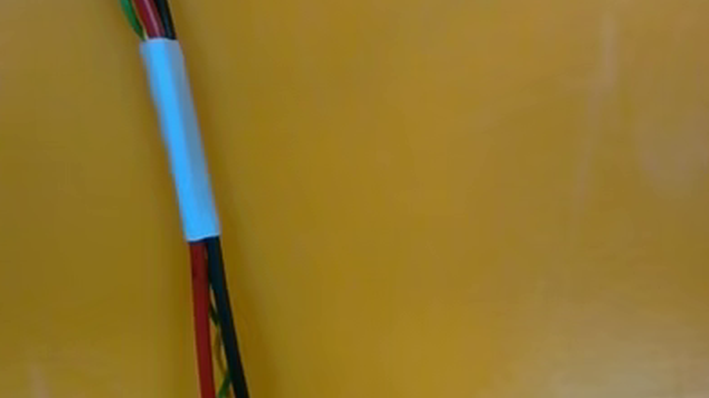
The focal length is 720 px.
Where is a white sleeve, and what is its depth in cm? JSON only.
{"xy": [185, 147], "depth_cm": 8.7}
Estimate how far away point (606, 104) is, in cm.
9.0
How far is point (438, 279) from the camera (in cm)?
9.8
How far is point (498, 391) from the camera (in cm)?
10.5
